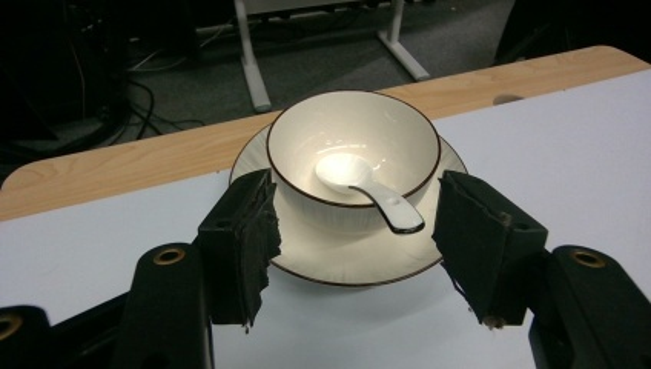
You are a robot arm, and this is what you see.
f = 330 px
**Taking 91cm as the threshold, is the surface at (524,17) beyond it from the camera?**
yes

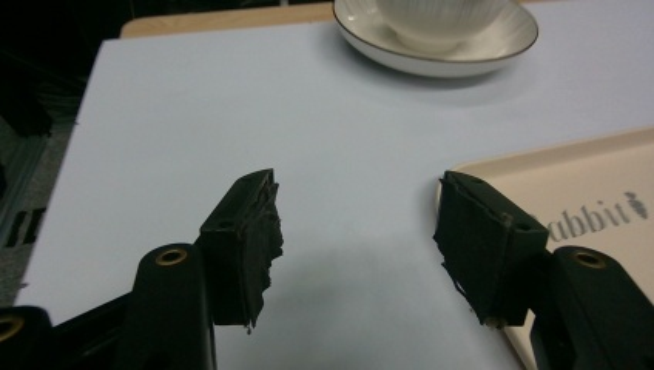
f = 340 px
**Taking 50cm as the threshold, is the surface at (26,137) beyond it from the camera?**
yes

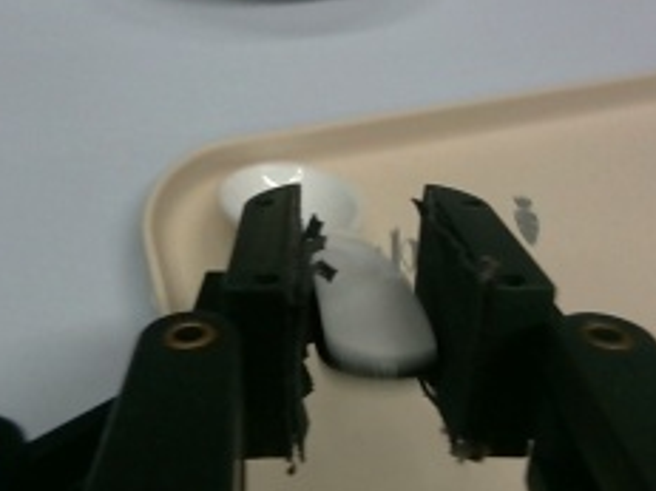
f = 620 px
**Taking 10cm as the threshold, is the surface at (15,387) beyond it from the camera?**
yes

